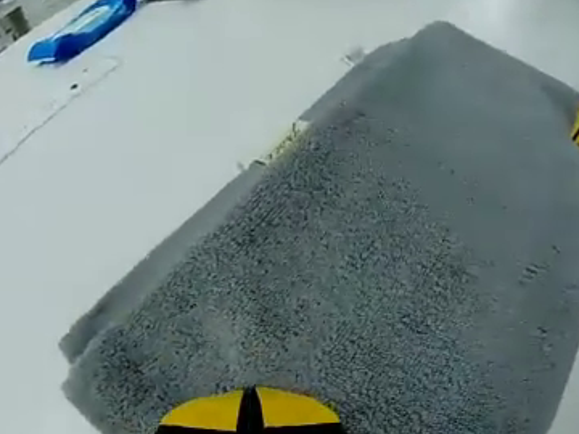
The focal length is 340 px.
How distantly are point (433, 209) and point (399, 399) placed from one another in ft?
0.263

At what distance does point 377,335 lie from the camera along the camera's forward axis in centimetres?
11.4

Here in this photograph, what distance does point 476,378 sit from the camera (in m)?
0.102

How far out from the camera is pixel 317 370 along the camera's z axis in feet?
0.355

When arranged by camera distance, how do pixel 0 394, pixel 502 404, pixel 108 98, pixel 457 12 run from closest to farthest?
1. pixel 502 404
2. pixel 0 394
3. pixel 108 98
4. pixel 457 12

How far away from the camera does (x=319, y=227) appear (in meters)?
0.136

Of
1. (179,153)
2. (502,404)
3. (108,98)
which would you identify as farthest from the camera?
(108,98)

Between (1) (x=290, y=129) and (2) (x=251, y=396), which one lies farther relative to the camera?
(1) (x=290, y=129)

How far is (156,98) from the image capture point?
248mm

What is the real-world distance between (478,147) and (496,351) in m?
0.104

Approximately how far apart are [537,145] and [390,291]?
0.135m

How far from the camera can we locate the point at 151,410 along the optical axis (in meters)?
0.099

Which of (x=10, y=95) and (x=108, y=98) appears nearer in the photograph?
(x=108, y=98)

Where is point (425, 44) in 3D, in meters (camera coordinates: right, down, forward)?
(0.099, -0.124, 0.209)

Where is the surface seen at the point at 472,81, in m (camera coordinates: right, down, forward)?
(0.119, -0.089, 0.186)

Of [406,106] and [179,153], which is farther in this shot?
[179,153]

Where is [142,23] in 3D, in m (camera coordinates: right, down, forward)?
(-0.193, -0.268, 0.379)

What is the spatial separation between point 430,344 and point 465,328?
17 millimetres

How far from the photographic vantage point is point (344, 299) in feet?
0.398

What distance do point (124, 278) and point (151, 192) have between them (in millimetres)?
69

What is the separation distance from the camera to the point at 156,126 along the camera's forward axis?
0.225m

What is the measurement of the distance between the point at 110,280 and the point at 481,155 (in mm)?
202

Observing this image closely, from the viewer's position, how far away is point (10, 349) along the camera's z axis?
0.133 meters
